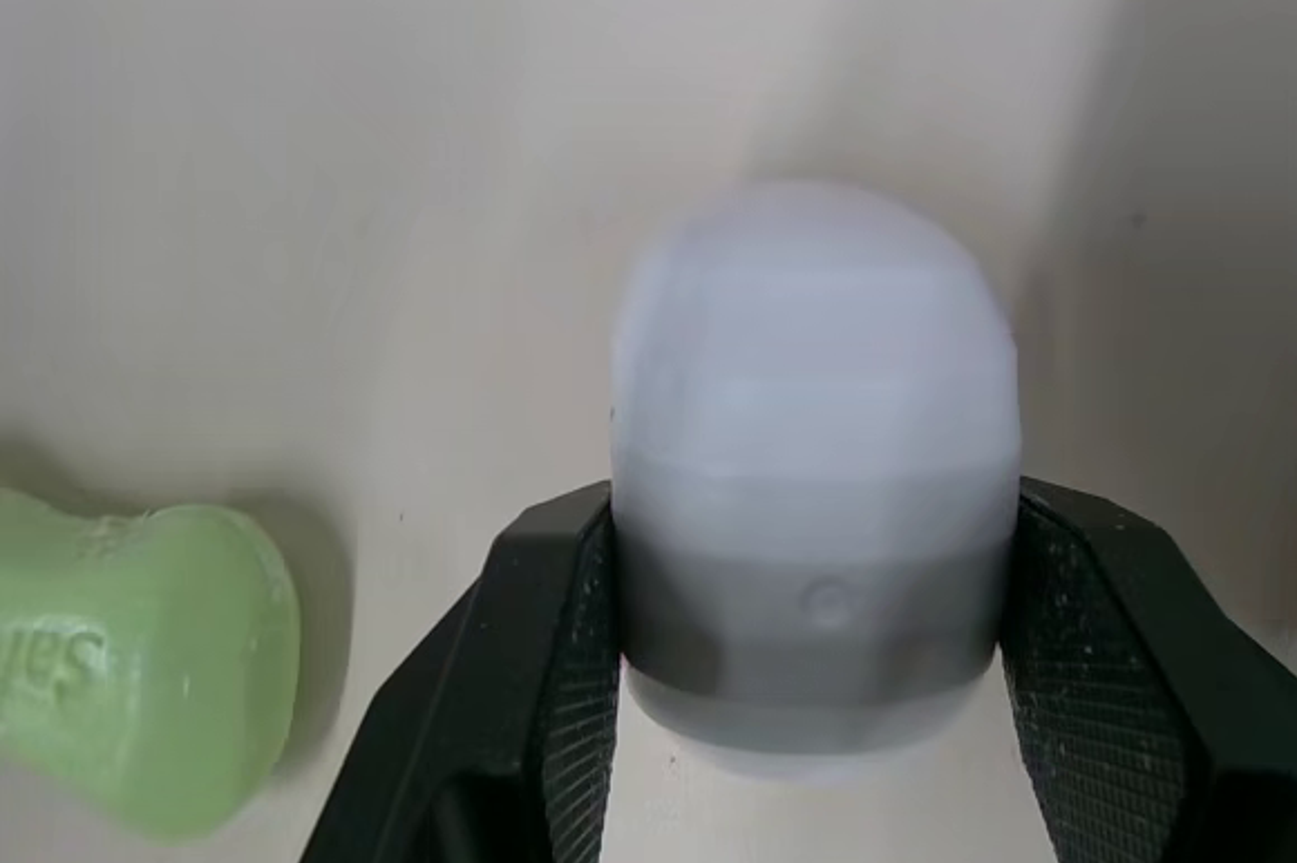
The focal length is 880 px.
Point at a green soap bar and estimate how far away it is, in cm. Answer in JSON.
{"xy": [150, 624], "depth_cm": 12.3}
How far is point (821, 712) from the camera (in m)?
0.080
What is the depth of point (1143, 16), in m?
0.110
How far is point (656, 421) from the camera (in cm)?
8.0
